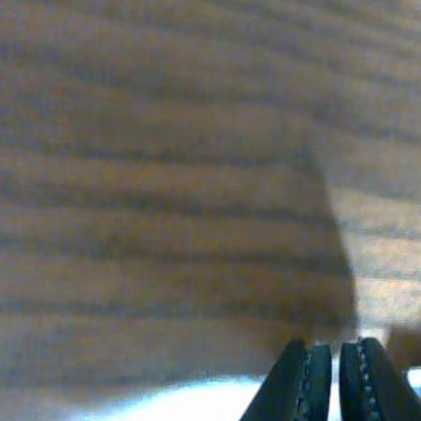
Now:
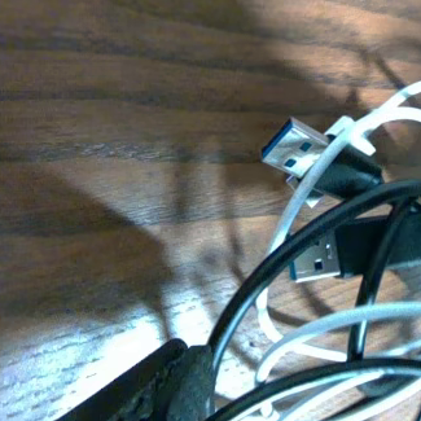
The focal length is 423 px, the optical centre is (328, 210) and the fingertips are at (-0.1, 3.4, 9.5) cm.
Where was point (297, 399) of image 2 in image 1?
out of view
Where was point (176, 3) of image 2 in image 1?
[358, 174]
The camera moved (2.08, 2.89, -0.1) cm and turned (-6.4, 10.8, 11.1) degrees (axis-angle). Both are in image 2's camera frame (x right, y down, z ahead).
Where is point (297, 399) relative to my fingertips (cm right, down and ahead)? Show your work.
Same point in image 1: out of view, so can't triangulate
Estimated depth ≈ 13.2 cm
Right of the camera = (x − centre x) × depth / focal length = (297 − 328) × 13.2 / 423 = -1.0 cm
Down from the camera = (y − centre y) × depth / focal length = (399 − 210) × 13.2 / 423 = 5.9 cm
Offset = (right, down, depth) − fingertips = (-1.0, 5.9, 13.2) − (-0.1, 3.4, 9.5) = (-0.9, 2.5, 3.7) cm
Between the fingers? no
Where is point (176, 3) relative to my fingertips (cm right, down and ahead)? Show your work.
Same point in image 1: (358, 174)
Lens distortion: small
Without the rotation = (358, 174) rotated by (6.4, -10.8, -11.1) degrees = (266, 128)
Shift in y = 128 − 3 = 125 px
Pixels from centre = 128 − 210 = -82 px
Depth = (focal length × move down − pixels from centre × move ahead) / shift = (423 × 2.89 − (-82) × (-0.1)) / 125 = (1222.47 − 8.2) / 125 = 1214.27 / 125 = 9.7 cm
Right of the camera = (x − centre x) × depth / focal length = (176 − 328) × 9.7 / 423 = -3.5 cm
Down from the camera = (y − centre y) × depth / focal length = (3 − 210) × 9.7 / 423 = -4.7 cm
Offset = (right, down, depth) − fingertips = (-3.5, -4.7, 9.7) − (-0.1, 3.4, 9.5) = (-3.4, -8.1, 0.2) cm
Between the fingers? no
